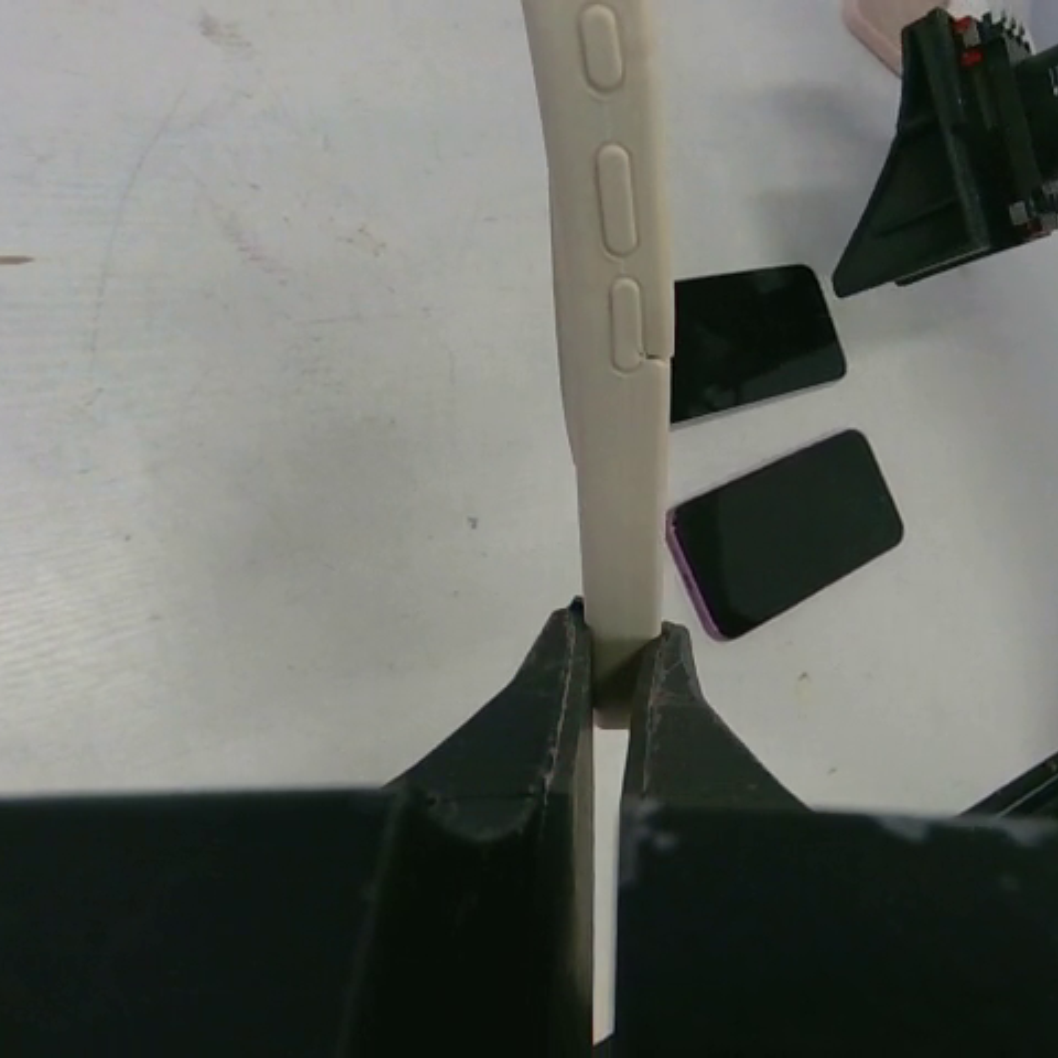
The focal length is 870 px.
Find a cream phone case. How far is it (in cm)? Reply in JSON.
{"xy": [596, 67], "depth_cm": 7.7}
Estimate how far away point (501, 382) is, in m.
0.39
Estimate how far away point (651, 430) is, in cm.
10.1
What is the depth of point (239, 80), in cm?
34.7
